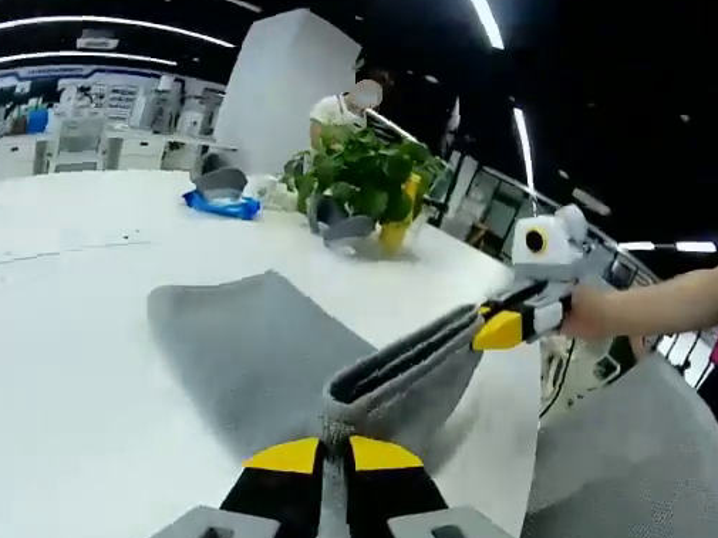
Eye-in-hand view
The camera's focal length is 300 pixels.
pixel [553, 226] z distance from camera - 25.9 cm
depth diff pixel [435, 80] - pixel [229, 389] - 350.2 cm
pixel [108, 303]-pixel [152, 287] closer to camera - pixel [108, 303]
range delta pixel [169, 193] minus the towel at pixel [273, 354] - 37.9 cm
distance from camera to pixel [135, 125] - 244.2 cm
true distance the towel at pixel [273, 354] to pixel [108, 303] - 18.4 cm
